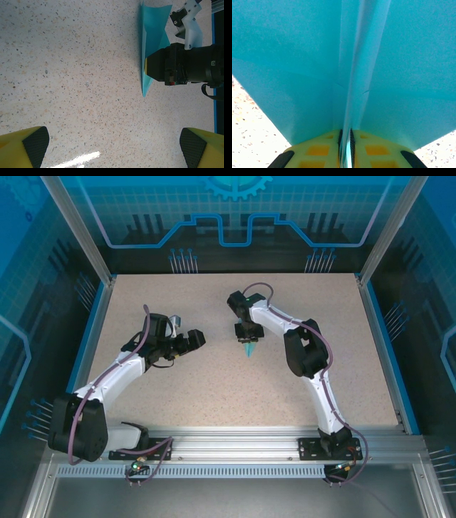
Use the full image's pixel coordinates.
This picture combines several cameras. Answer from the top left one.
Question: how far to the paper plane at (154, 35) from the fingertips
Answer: 271 millimetres

